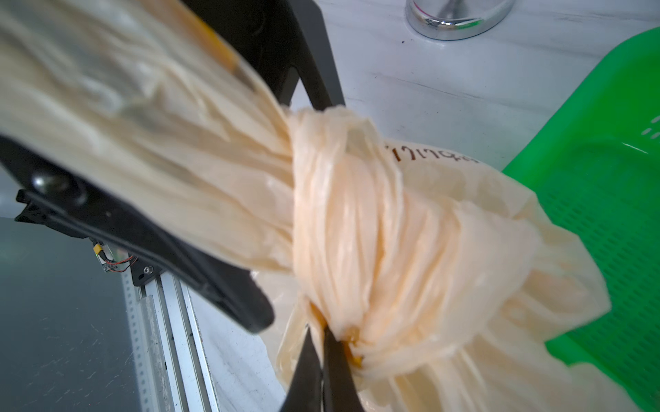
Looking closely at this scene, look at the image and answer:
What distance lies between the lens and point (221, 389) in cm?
28.1

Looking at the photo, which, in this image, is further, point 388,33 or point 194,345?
point 388,33

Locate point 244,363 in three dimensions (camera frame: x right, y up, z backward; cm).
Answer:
(-9.4, -18.1, -28.3)

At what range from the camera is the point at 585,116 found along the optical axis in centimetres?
20.0

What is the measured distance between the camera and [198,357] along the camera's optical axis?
30.2cm

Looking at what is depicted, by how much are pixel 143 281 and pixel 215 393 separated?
18.9 centimetres

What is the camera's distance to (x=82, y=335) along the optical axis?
1.176ft

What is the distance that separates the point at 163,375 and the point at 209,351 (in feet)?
0.233

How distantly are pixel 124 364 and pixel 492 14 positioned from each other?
27.12 inches

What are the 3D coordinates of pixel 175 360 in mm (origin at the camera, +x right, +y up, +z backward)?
(-193, -193, -308)

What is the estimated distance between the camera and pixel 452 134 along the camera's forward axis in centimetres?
30.0

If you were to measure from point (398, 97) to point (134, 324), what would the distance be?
1.629ft

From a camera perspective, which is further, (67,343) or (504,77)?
(67,343)

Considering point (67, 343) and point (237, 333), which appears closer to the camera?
point (237, 333)

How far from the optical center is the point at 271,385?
268mm

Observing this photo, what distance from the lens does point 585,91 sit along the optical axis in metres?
0.185

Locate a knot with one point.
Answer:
(339,214)

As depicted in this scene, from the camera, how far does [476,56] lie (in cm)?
32.6
